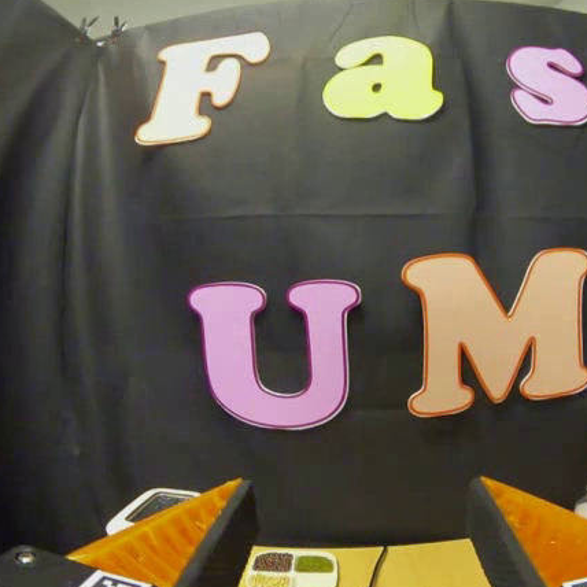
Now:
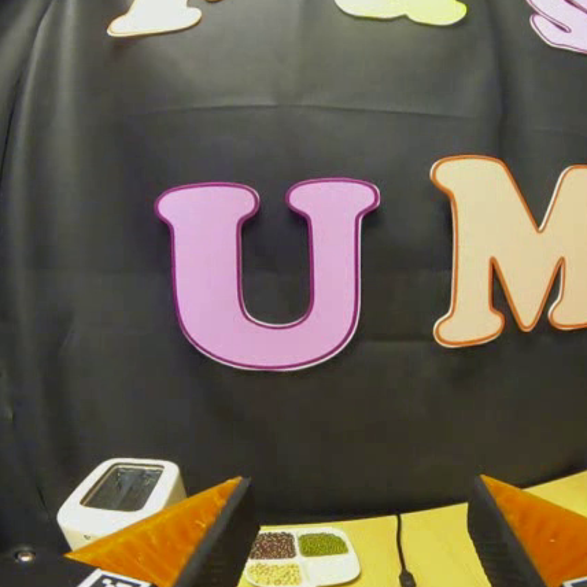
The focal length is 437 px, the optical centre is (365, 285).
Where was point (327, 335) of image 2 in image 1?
[323, 404]
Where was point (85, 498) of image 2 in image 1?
[129, 516]
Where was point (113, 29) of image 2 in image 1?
[139, 137]
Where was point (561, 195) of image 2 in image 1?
[531, 281]
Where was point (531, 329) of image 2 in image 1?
[502, 400]
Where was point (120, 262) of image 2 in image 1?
[162, 341]
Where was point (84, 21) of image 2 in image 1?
[115, 119]
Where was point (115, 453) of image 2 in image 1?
[159, 484]
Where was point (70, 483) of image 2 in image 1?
[120, 505]
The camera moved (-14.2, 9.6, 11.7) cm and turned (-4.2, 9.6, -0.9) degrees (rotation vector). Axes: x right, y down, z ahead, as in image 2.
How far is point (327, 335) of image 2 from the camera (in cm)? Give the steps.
Match in image 1: (323, 404)
Lens distortion: too large to triangulate
Depth ≈ 59.8 cm
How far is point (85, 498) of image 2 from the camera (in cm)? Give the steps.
Match in image 1: (129, 516)
Lens distortion: too large to triangulate
Depth ≈ 37.8 cm
